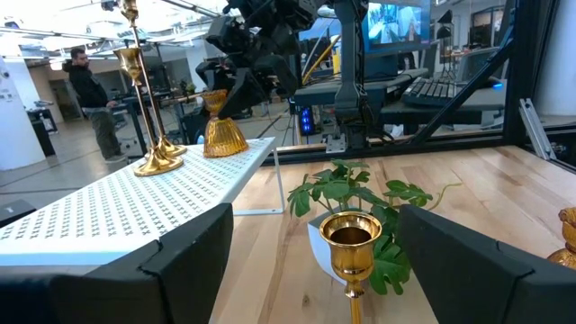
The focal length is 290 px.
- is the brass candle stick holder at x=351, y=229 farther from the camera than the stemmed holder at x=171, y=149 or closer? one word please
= closer
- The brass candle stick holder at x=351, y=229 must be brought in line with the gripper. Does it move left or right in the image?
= left
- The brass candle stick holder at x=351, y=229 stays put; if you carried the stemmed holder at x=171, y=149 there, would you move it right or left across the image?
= right
